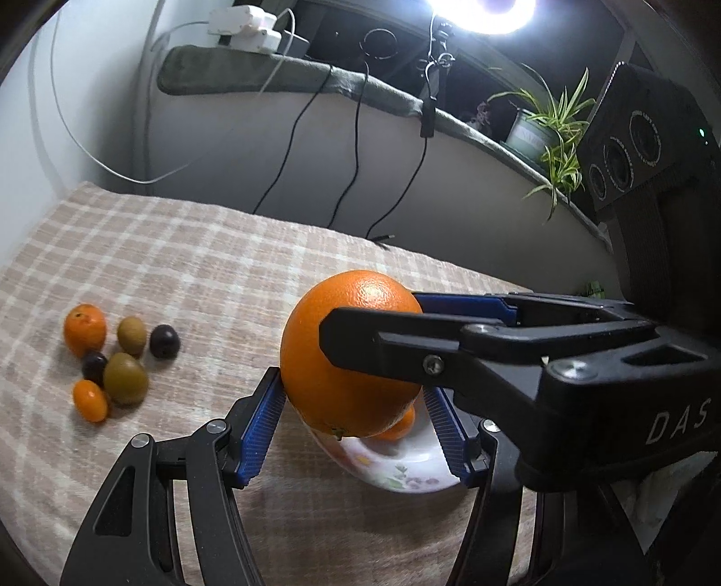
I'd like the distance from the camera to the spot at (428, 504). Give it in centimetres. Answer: 14.9
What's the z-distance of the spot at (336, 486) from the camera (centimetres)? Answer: 14.4
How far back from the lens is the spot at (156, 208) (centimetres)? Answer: 24.9
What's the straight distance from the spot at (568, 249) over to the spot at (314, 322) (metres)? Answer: 0.725
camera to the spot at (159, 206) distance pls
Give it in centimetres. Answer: 25.3
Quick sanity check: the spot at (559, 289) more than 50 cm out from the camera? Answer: yes
